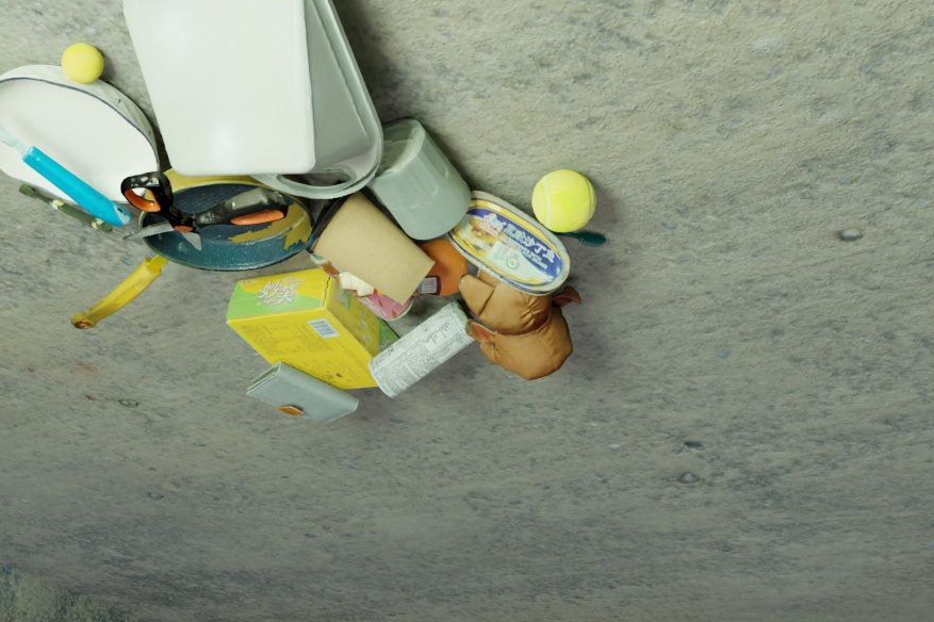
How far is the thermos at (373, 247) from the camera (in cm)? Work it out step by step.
Edge pixels: (330, 219), (420, 283)
Real span across the line of sight: about 12.2 cm
Apparent span = sqrt((420 - 330)^2 + (283 - 219)^2) = 110 px
Focal length: about 980 px
Depth = focal length * real span / apparent span = 980 * 12.2 / 110 = 108.7 cm
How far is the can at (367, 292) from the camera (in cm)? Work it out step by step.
Edge pixels: (311, 259), (411, 307)
Real span across the line of sight: about 13.5 cm
Apparent span = sqrt((411 - 311)^2 + (307 - 259)^2) = 111 px
Depth = focal length * real span / apparent span = 980 * 13.5 / 111 = 119.2 cm
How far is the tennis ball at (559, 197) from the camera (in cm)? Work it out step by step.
Edge pixels: (531, 201), (596, 201)
Real span across the line of sight: about 6.9 cm
Apparent span = 596 - 531 = 65 px
Depth = focal length * real span / apparent span = 980 * 6.9 / 65 = 104.0 cm
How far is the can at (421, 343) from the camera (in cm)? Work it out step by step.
Edge pixels: (376, 383), (468, 317)
Real span across the line of sight: about 14.7 cm
Apparent span = sqrt((468 - 376)^2 + (383 - 317)^2) = 113 px
Depth = focal length * real span / apparent span = 980 * 14.7 / 113 = 127.5 cm
